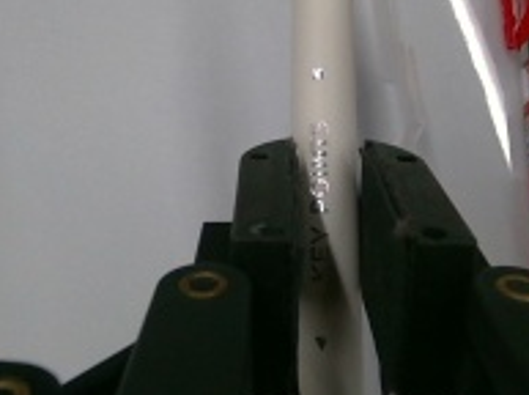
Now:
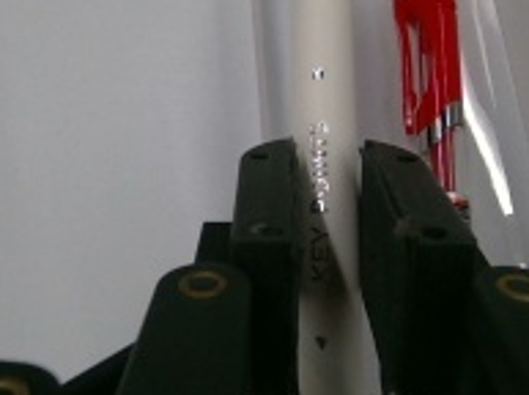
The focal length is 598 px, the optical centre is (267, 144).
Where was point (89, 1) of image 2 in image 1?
out of view
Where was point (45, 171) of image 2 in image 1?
[185, 83]
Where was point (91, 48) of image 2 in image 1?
out of view
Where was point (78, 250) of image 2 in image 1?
[218, 149]
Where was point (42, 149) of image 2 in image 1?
[182, 64]
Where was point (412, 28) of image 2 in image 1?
out of view
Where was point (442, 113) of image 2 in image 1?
out of view
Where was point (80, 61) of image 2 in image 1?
out of view
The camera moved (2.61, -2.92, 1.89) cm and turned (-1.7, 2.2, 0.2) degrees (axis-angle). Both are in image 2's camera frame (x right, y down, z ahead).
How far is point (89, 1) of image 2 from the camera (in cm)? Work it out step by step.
Same point in image 1: out of view, so can't triangulate
Estimated depth ≈ 16.6 cm
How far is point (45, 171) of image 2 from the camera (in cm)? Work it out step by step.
Same point in image 1: (185, 83)
Lens distortion: small
With the camera's turn undone = (185, 83) rotated by (1.7, -2.2, -0.2) degrees = (161, 65)
Disparity in x = 161 − 45 = 116 px
Pixels from centre = 161 − 267 = -106 px
Depth = (focal length × move right − pixels from centre × move ahead) / disparity = (598 × 2.61 − (-106) × 1.89) / 116 = (1560.78 − (-200.34)) / 116 = 1761.12 / 116 = 15.2 cm
